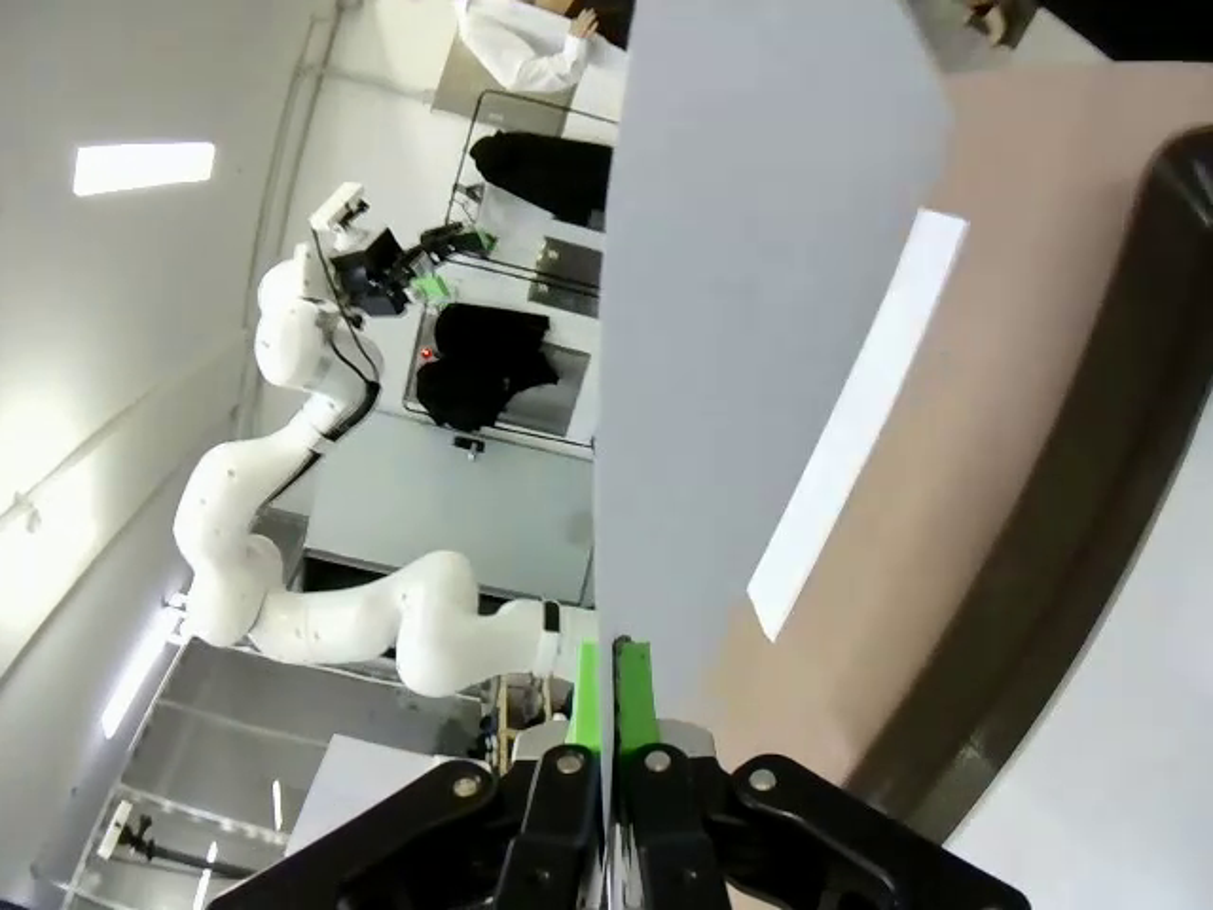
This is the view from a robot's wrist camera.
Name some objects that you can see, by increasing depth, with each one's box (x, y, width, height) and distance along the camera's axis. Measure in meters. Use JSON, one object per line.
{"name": "white paper strip", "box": [747, 210, 220, 431], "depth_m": 0.396}
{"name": "black jacket", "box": [470, 133, 142, 93], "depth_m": 3.946}
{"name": "black jacket", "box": [417, 303, 142, 129], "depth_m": 4.571}

